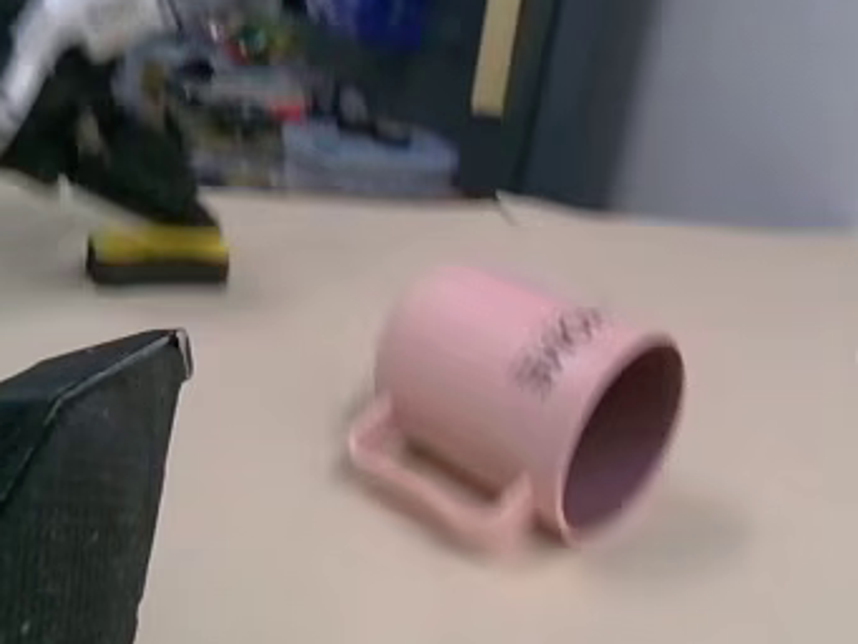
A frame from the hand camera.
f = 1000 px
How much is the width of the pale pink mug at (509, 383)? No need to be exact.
approximately 107 mm
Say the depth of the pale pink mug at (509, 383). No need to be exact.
approximately 321 mm
